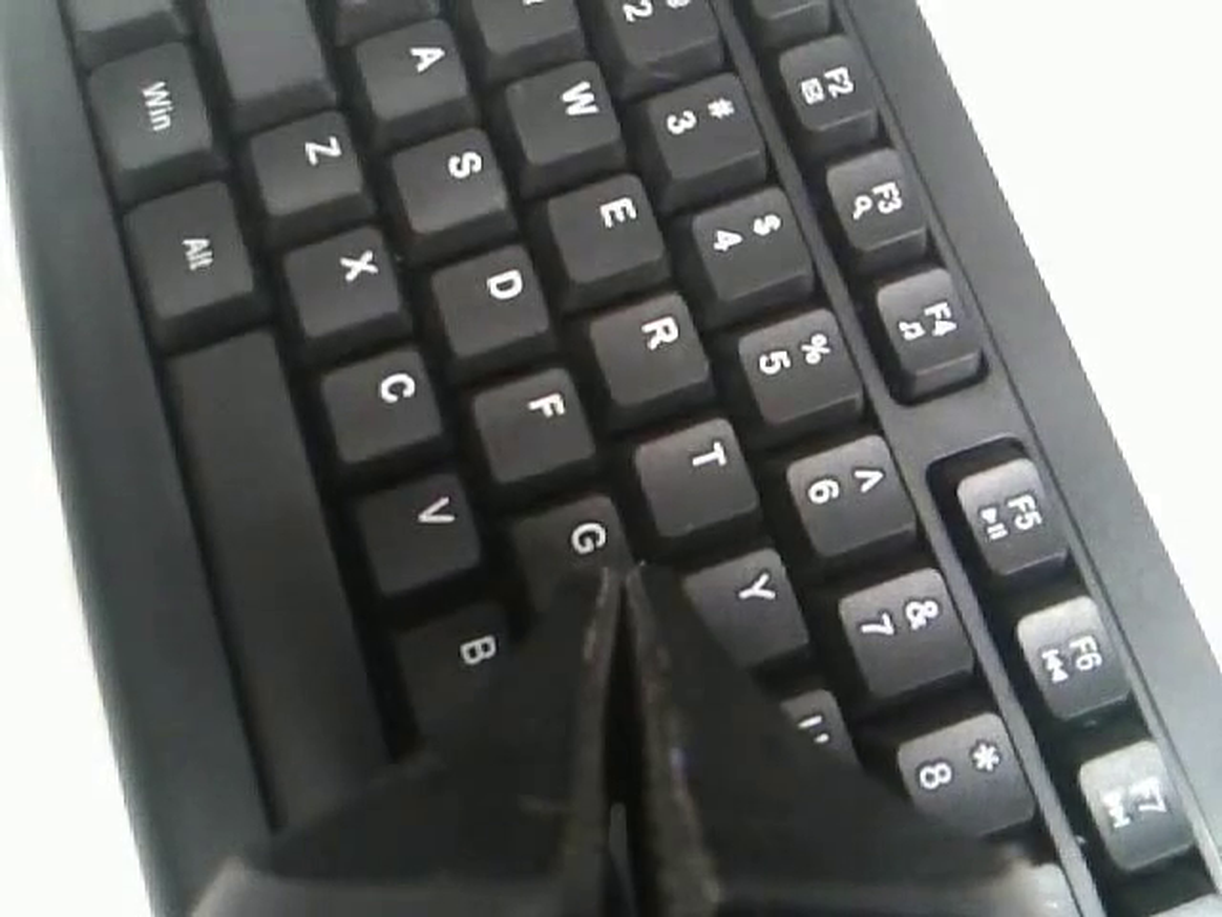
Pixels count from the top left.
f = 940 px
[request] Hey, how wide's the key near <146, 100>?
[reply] 1.7 centimeters
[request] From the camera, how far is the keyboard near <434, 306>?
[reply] 13.4 centimeters
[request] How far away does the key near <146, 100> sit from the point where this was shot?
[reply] 14.2 centimeters
